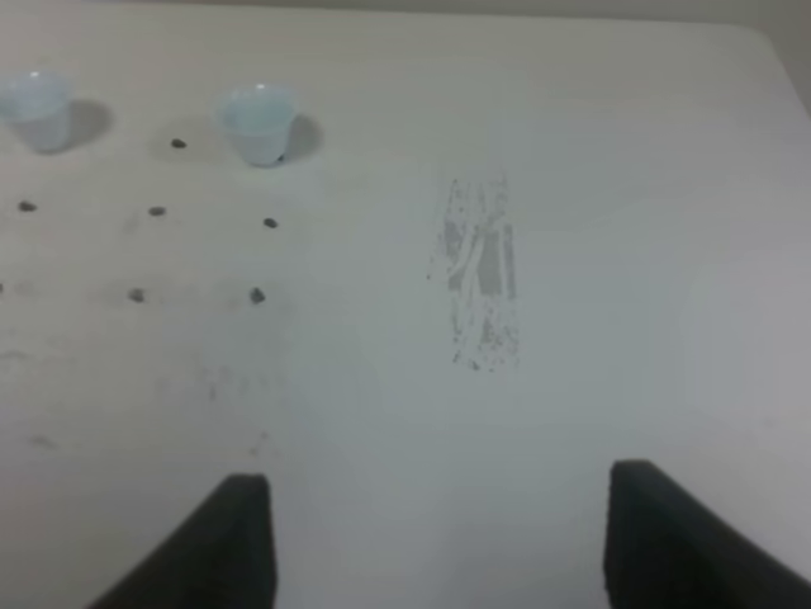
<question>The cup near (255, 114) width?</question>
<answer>Approximately 5.2 centimetres.</answer>
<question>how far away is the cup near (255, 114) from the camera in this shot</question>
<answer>Its depth is about 54.7 centimetres.</answer>
